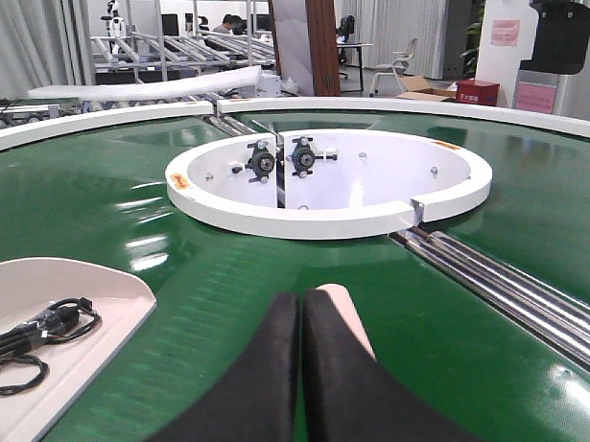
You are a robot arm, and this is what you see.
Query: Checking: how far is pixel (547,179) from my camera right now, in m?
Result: 0.979 m from the camera.
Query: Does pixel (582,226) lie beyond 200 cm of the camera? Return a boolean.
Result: false
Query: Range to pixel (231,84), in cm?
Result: I'd estimate 200.7 cm.
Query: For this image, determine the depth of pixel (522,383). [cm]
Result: About 43.9 cm from the camera.
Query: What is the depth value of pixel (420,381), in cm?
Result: Its depth is about 44.2 cm.
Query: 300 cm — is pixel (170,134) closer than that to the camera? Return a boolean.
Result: true
